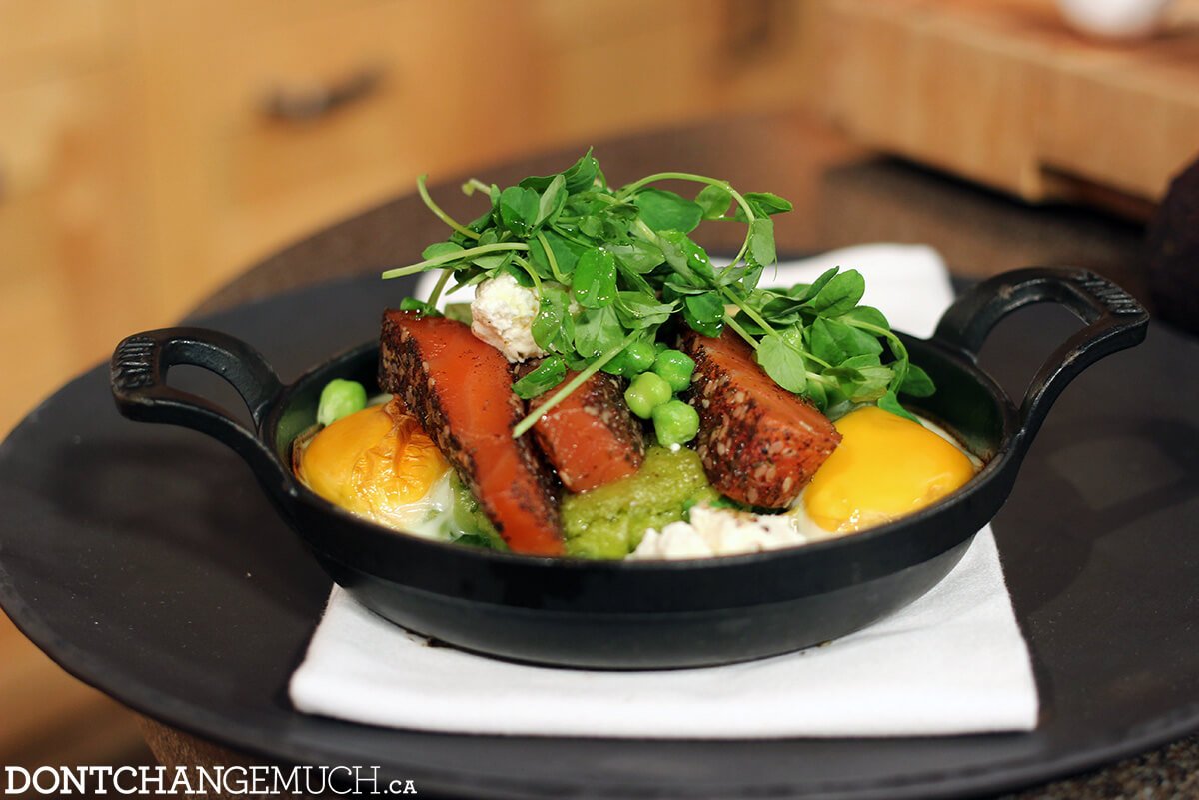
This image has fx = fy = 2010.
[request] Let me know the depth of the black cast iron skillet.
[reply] Approx. 42.4cm
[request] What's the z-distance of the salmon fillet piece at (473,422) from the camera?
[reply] Approx. 46.3cm
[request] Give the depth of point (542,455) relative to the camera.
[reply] Approx. 47.1cm
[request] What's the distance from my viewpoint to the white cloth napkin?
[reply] Approx. 42.7cm
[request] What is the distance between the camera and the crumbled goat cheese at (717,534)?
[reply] Approx. 44.0cm
